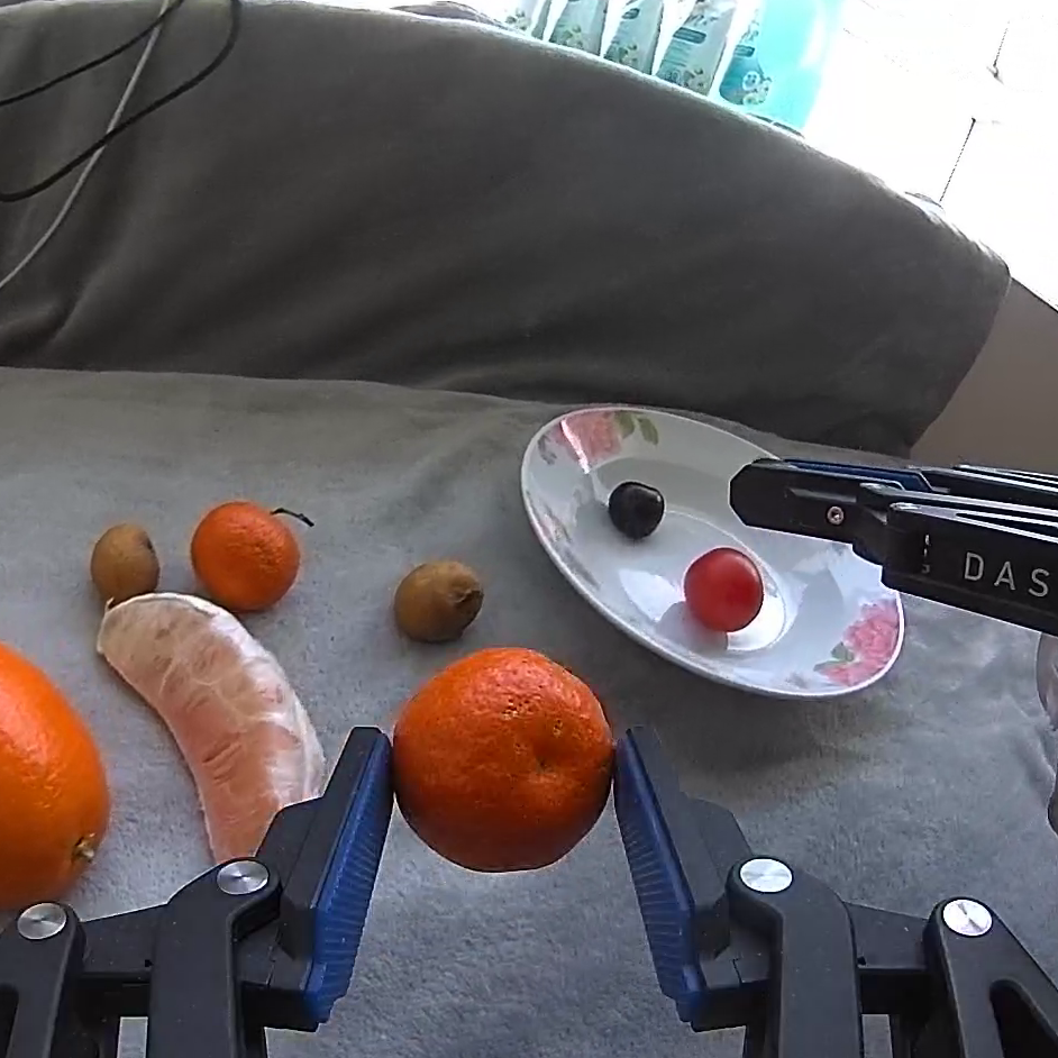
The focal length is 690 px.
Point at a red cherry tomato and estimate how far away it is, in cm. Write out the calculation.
Pixel: (723, 589)
Endpoints: (723, 547), (723, 634)
Size in the image = 634 − 547 = 87 px
True size ≈ 3.3 cm
Distance from the camera = focal length × true size / size in the image = 690 × 3.3 / 87 = 26.2 cm
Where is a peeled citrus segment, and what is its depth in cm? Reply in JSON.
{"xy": [216, 710], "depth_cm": 17.4}
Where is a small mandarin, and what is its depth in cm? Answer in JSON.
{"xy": [246, 555], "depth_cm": 20.5}
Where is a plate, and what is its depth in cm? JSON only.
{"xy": [575, 452], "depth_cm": 30.5}
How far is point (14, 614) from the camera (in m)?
0.189
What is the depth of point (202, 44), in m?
0.231
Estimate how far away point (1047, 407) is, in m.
0.529
